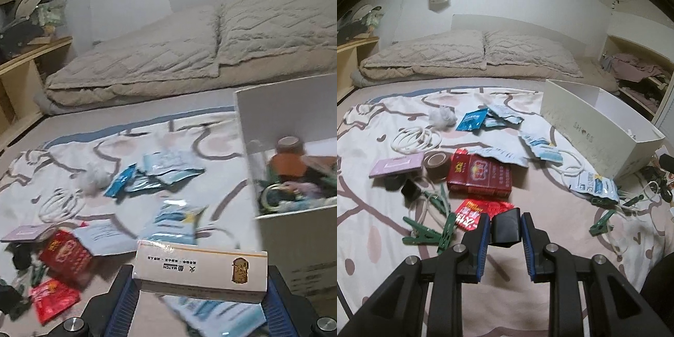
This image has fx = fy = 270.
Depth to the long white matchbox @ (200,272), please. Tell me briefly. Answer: Depth: 10.1 centimeters.
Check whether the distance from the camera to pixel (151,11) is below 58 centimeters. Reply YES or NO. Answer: NO
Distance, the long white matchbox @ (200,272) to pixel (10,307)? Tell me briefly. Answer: Approximately 22.3 centimeters.
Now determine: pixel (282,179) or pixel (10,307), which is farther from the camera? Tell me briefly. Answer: Pixel (282,179), I'd say.
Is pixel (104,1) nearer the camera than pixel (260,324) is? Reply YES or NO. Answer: NO
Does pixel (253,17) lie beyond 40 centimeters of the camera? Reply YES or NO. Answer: YES
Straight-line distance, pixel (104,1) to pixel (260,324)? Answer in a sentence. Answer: I get 145.2 centimeters.
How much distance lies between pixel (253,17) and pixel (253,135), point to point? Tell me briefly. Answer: Roughly 64.5 centimeters.
